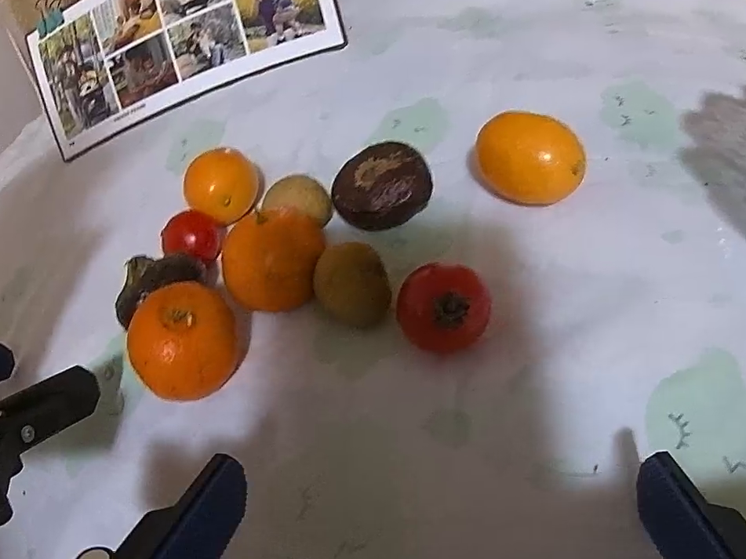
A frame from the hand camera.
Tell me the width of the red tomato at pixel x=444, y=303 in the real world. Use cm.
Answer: approximately 2.7 centimetres
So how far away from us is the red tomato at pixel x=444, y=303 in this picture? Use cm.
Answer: approximately 13.4 centimetres
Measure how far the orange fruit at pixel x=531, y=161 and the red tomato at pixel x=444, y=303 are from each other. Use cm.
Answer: approximately 7.0 centimetres
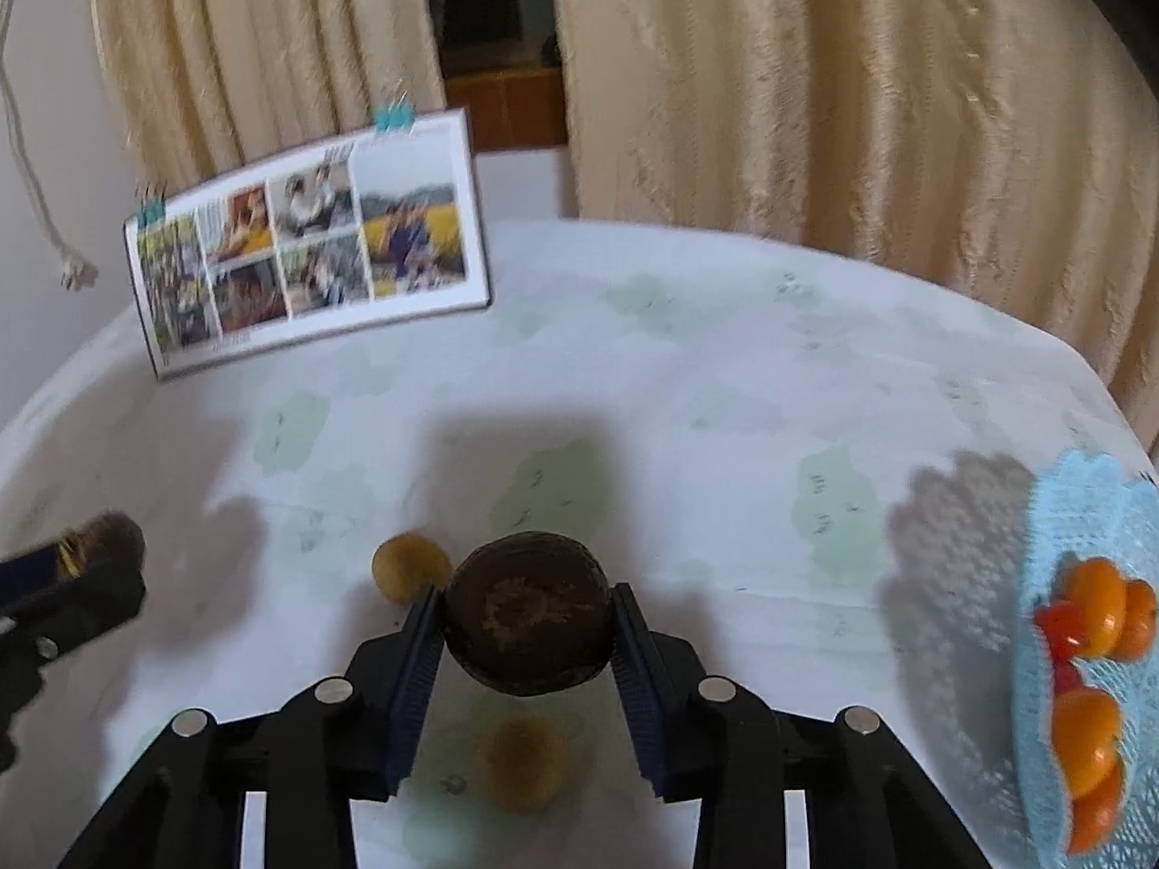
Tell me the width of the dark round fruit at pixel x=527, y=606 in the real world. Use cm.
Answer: approximately 3.8 centimetres
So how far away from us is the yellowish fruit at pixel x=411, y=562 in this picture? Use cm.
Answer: approximately 16.2 centimetres
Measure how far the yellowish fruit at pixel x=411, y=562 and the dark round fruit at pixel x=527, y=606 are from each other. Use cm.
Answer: approximately 6.8 centimetres
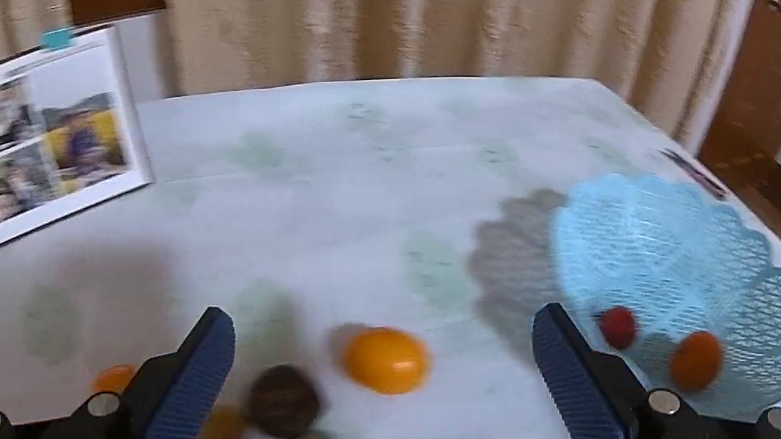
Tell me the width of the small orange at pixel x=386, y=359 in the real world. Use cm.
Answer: approximately 4.4 centimetres
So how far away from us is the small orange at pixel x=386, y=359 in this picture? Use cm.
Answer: approximately 22.1 centimetres
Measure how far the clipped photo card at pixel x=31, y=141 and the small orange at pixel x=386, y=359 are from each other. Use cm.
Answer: approximately 31.8 centimetres
